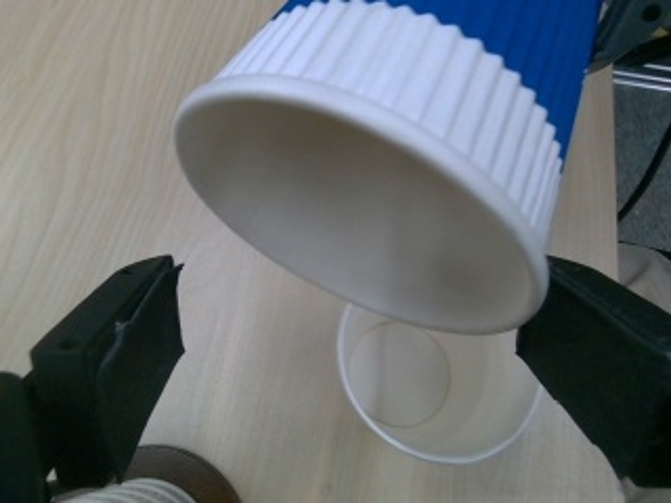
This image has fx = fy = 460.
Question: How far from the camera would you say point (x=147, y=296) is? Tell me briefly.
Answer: The distance between the lens and point (x=147, y=296) is 3.1 inches.

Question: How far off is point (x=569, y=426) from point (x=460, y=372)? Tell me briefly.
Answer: In the real scene, point (x=460, y=372) and point (x=569, y=426) are separated by 2.5 inches, point to point.

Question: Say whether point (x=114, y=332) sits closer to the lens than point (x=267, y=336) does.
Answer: yes

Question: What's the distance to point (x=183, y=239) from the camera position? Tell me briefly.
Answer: Point (x=183, y=239) lies at roughly 10.9 inches from the camera.

